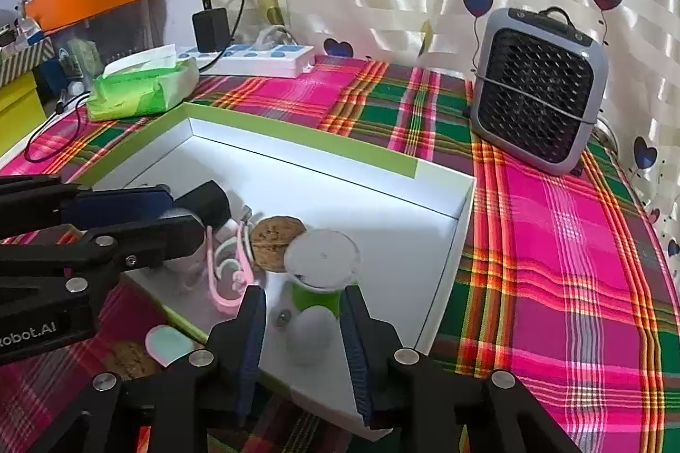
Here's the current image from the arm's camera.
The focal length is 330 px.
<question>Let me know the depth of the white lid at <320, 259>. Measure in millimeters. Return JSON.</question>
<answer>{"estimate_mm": 135}</answer>
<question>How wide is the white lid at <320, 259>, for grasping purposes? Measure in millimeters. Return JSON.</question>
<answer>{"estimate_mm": 32}</answer>
